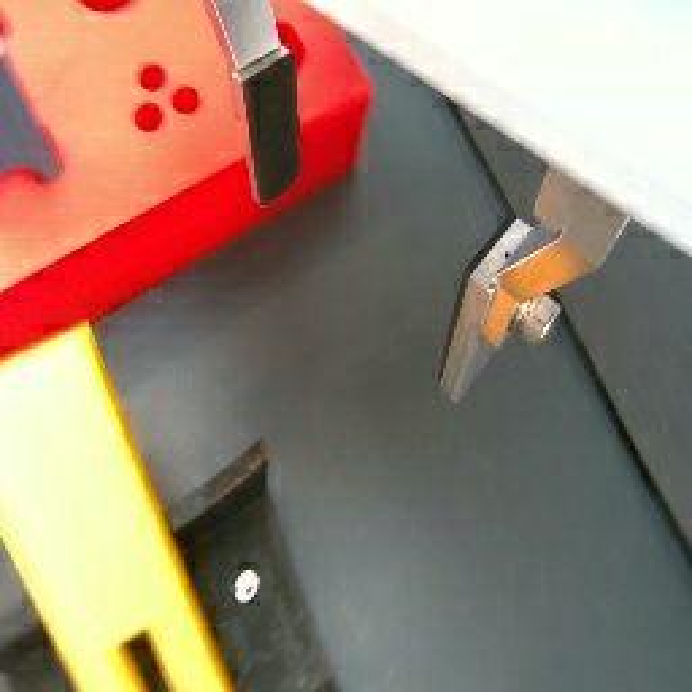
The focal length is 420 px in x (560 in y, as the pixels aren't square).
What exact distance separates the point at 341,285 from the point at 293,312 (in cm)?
3.3

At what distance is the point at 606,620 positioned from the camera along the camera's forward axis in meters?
0.229

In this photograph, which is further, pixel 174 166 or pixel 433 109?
pixel 433 109

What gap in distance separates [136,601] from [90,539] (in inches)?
0.88

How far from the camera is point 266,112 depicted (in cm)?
14.4

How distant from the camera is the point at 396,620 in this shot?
0.211 metres

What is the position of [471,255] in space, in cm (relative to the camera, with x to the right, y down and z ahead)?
(9.0, -4.6, 28.4)

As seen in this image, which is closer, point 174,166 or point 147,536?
point 147,536

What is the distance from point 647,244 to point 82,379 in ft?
0.959

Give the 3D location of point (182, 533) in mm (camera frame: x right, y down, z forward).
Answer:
(-61, 55, 164)

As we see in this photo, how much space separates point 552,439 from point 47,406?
255 millimetres

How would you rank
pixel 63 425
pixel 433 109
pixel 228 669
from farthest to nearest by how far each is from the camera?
pixel 433 109
pixel 228 669
pixel 63 425

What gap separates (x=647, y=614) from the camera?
234 millimetres

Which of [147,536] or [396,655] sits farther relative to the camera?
[396,655]

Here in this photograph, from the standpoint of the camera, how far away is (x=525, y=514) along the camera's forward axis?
239 mm

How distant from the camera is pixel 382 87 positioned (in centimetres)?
31.3

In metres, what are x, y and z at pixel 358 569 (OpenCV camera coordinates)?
(0.010, 0.086, 0.215)

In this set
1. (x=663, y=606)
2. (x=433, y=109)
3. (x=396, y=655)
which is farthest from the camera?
(x=433, y=109)

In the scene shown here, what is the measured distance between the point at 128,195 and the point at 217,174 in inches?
1.66

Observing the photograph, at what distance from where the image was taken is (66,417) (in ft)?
0.399

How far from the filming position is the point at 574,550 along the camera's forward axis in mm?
238

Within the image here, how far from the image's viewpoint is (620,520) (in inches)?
9.74

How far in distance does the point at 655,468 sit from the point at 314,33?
280 mm
